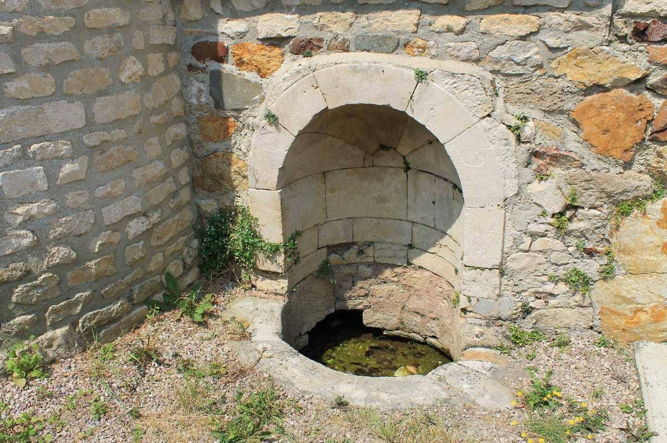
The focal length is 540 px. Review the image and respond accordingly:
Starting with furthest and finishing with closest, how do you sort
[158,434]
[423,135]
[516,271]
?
[423,135], [516,271], [158,434]

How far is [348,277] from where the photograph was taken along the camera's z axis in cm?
495

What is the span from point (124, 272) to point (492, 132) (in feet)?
8.39

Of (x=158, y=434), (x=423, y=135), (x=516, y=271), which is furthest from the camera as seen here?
(x=423, y=135)

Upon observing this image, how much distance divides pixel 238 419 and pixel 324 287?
201 cm

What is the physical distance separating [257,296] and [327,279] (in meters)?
0.78

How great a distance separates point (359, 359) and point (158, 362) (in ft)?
6.21

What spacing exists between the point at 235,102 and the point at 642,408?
323 centimetres

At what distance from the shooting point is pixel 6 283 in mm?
3059

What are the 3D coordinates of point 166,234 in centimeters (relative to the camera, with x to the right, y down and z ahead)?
(-121, 9, 392)

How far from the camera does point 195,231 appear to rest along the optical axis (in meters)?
4.32

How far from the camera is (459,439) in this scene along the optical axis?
2861mm

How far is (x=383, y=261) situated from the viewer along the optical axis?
488 cm

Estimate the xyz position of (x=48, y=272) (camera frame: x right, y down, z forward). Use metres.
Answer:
(-1.68, 0.30, 3.19)

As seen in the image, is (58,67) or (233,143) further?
(233,143)

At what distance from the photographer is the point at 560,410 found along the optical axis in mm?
3072

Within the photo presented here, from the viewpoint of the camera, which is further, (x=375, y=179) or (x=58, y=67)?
(x=375, y=179)

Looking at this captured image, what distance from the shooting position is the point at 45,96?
9.73 ft

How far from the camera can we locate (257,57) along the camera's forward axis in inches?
148

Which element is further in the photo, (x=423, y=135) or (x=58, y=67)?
(x=423, y=135)

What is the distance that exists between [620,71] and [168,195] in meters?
3.01

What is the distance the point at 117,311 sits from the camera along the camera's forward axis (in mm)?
3586

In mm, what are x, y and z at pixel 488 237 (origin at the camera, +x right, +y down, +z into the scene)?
(1004, 106, 3484)
